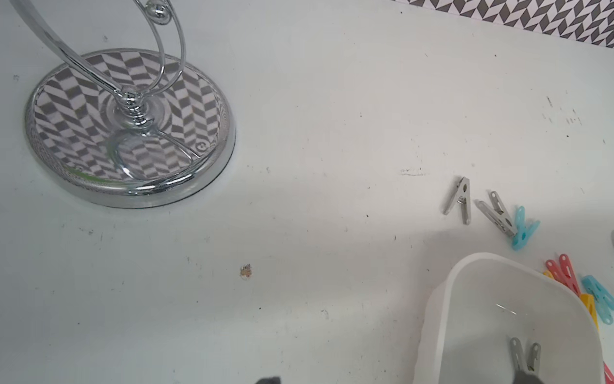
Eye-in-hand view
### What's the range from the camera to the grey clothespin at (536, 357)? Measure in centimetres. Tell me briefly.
About 29.4 cm from the camera.

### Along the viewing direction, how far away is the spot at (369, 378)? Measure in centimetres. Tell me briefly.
Close to 27.6 cm.

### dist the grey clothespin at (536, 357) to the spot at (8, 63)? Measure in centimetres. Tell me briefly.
Estimated: 56.6 cm.

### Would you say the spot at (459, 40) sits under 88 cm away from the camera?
yes

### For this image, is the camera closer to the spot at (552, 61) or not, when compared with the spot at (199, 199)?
no

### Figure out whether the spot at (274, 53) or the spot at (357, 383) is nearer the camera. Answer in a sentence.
The spot at (357, 383) is nearer the lens.

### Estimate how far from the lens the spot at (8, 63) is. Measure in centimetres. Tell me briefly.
Roughly 36.1 cm from the viewpoint.

